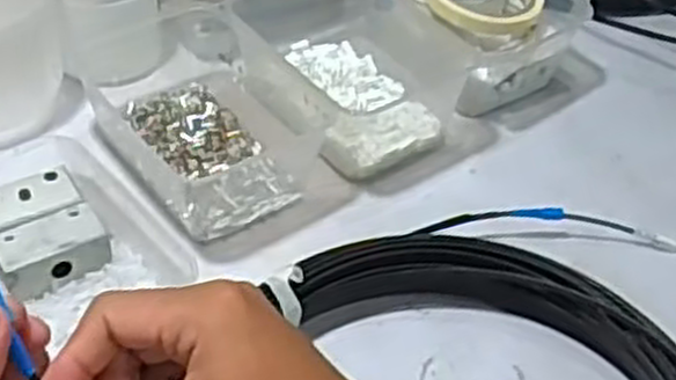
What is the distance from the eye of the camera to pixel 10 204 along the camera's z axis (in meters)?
0.558

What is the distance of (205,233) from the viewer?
0.586 meters

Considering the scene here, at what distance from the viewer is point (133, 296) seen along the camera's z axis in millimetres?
346

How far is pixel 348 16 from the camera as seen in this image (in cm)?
76.3

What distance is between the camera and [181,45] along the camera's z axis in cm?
74.7

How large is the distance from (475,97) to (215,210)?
8.88 inches

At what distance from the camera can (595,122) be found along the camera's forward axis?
692mm

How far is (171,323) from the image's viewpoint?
0.338 m

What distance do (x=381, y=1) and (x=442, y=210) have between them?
0.663 ft

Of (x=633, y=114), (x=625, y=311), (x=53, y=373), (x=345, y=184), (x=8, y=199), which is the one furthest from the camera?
(x=633, y=114)

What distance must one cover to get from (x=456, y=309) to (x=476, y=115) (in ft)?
0.652

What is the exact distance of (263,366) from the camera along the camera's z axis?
1.088 feet

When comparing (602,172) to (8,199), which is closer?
(8,199)

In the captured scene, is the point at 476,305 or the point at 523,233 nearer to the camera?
the point at 476,305

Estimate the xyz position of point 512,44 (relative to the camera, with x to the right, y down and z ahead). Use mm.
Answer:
(128, -107, 669)

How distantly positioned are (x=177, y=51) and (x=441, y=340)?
342 mm

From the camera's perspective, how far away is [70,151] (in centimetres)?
59.8

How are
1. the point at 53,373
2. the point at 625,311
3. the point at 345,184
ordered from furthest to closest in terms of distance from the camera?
1. the point at 345,184
2. the point at 625,311
3. the point at 53,373

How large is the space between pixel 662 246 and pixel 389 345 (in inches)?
7.58

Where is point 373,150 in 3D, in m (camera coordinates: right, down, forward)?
(0.024, -0.028, 0.631)

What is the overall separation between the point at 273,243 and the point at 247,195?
0.045 meters

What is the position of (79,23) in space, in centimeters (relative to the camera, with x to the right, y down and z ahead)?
(-18.8, -12.1, 66.2)

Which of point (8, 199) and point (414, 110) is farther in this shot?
point (414, 110)
